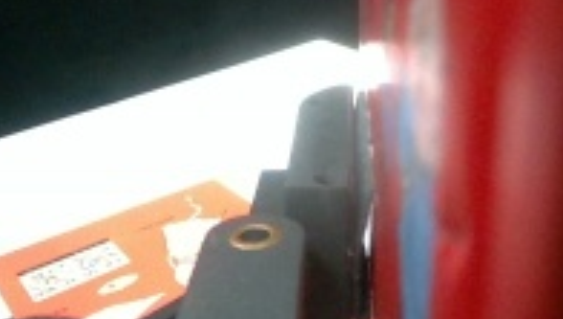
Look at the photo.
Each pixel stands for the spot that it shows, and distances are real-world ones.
I'm wondering how far the point at (x=73, y=44) is from the point at (x=81, y=76).
Approx. 67 millimeters
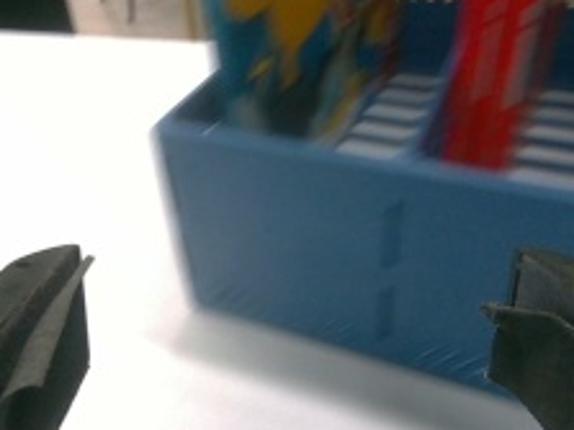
I'm wondering how far the point at (x=338, y=287) is from the red book at (x=492, y=45).
Approx. 100 millimeters
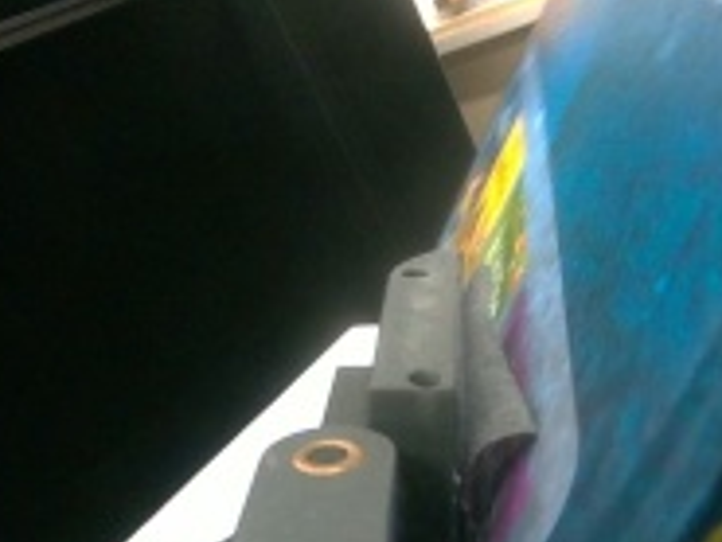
I'm wondering how far the blue book at (x=720, y=302) is from the point at (x=130, y=60).
Approx. 1485 millimeters
